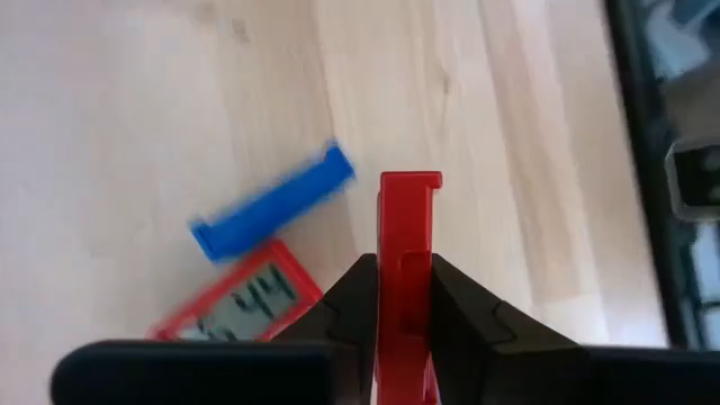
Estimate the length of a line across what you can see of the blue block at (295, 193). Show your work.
Real size ≈ 6.0 cm
Edges: (201, 248), (349, 162)
Apparent size = √((349 - 201)² + (248 - 162)²) = 171 px
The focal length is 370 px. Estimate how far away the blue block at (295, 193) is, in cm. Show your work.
Depth = focal length × real size / apparent size = 370 × 6.0 / 171 = 13.0 cm
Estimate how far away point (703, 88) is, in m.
0.225
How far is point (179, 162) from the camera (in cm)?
15.5
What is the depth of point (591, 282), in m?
0.208
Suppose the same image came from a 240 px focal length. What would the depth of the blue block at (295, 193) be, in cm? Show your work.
Depth = focal length × real size / apparent size = 240 × 6.0 / 171 = 8.4 cm
